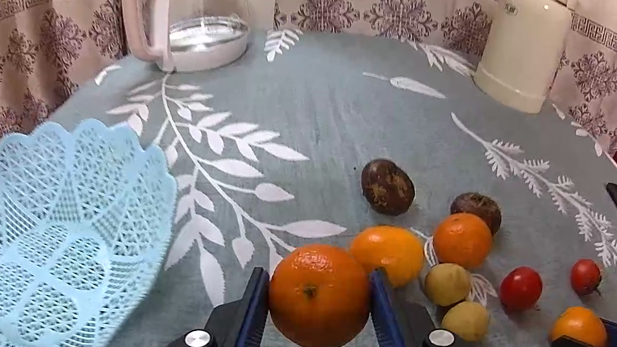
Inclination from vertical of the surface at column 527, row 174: 90 degrees
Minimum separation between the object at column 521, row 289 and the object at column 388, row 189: 8.6 centimeters
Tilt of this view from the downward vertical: 49 degrees
